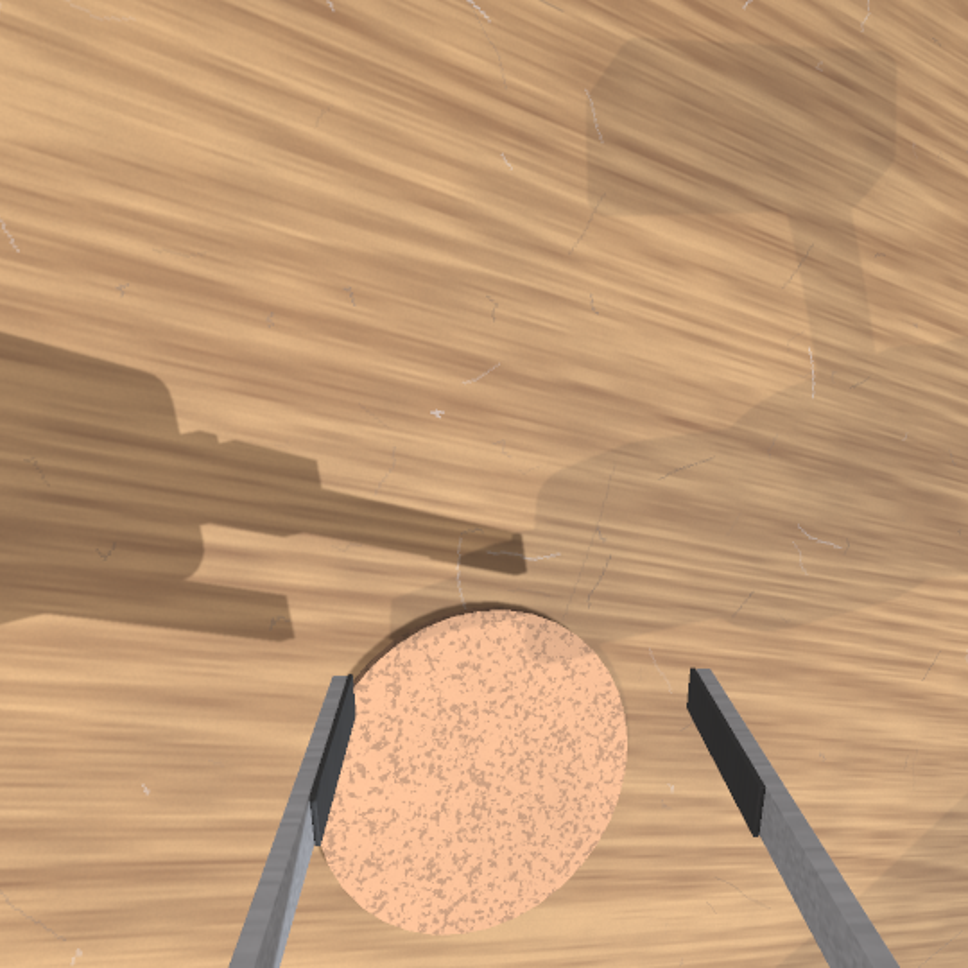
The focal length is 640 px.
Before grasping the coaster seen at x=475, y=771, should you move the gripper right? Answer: nope
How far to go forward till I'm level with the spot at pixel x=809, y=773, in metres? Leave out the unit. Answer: 0.06
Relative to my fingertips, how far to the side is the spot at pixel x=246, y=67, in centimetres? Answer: left 7
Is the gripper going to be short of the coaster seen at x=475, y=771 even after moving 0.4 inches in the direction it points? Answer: yep
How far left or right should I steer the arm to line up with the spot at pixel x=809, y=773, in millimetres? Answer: right 111
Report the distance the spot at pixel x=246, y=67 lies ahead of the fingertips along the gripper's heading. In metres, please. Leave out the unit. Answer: 0.05
